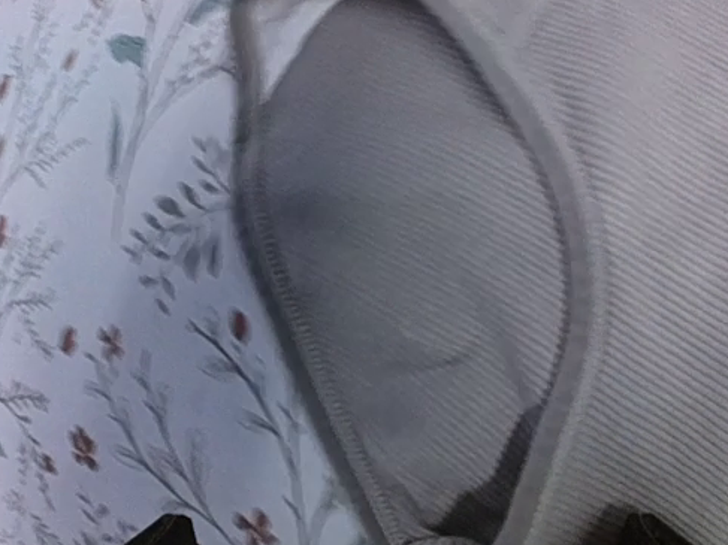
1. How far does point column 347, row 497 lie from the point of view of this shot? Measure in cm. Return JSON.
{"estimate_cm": 11.6}
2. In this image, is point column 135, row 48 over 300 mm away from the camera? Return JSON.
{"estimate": false}
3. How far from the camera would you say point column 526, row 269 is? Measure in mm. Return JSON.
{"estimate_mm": 101}
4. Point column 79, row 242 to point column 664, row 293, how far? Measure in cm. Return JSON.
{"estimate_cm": 17.5}
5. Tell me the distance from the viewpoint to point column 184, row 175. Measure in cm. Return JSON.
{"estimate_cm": 14.0}
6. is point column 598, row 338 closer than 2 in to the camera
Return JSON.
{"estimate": false}
